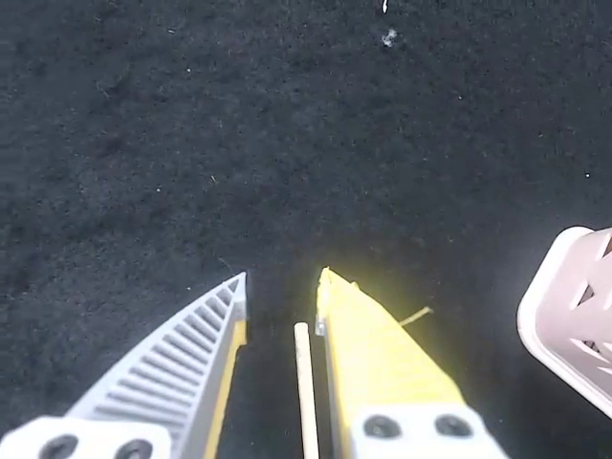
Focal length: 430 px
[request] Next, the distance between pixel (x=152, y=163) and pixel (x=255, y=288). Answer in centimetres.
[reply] about 6.8 centimeters
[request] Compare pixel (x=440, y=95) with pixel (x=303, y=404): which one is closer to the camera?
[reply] pixel (x=303, y=404)
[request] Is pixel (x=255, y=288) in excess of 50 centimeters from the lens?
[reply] nope
